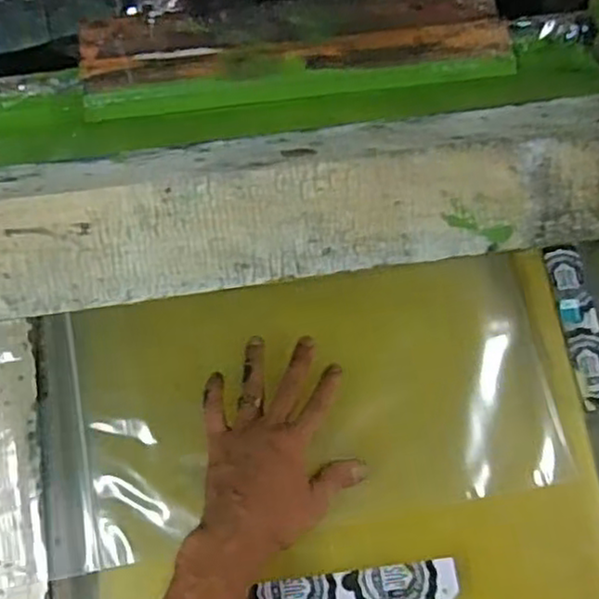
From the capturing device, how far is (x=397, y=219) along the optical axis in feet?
0.642

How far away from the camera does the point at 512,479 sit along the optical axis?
1.786 ft

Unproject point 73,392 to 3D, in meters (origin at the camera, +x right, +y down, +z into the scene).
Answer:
(-0.184, 0.076, 0.541)

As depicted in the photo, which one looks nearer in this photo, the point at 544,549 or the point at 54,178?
the point at 54,178

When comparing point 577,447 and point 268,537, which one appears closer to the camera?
point 268,537

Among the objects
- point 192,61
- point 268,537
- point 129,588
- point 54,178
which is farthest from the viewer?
point 192,61

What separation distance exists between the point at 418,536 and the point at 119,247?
16.45 inches

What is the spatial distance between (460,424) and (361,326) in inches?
4.32

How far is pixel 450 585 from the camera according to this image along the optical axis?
51.5cm

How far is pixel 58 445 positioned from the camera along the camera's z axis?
0.527 meters

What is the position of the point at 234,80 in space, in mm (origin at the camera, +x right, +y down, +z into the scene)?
(-52, -169, 541)

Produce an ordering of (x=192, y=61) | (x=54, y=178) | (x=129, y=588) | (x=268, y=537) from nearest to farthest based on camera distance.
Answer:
(x=54, y=178), (x=268, y=537), (x=129, y=588), (x=192, y=61)

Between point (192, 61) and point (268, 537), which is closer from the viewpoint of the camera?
point (268, 537)

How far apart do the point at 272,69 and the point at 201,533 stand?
1.157ft

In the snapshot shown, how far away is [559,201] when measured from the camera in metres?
0.202

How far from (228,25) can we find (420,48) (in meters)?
0.152

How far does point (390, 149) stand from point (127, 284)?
0.264 feet

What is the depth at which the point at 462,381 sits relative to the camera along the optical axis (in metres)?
0.560

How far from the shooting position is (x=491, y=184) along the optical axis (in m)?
0.196

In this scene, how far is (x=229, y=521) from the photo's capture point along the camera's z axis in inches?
17.74

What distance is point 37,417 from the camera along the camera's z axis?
1.751 ft

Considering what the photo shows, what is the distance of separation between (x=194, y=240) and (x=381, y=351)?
0.394 meters

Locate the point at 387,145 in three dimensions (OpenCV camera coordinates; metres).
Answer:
(0.023, -0.041, 0.188)
